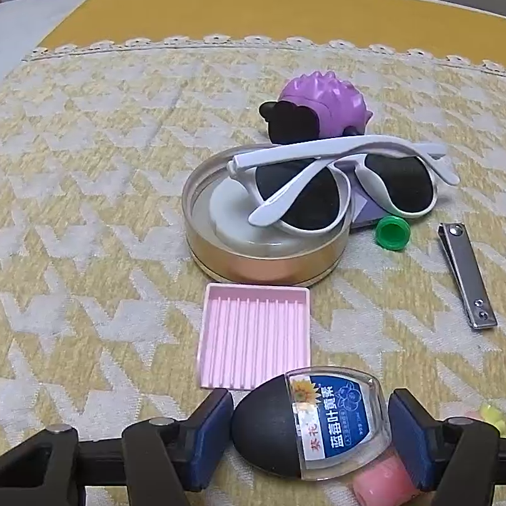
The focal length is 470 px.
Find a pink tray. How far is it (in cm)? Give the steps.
Position in the image: (254, 328)
Endpoints: (200, 335), (308, 340)
Span in pixels = √((308 - 200)² + (340 - 335)²) = 108 px
Physical span ≈ 4.3 cm
Depth = focal length · physical span / span in pixels = 470 · 4.3 / 108 = 18.7 cm
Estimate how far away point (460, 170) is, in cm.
27.1
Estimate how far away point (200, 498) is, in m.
0.147
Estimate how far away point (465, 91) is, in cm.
33.4
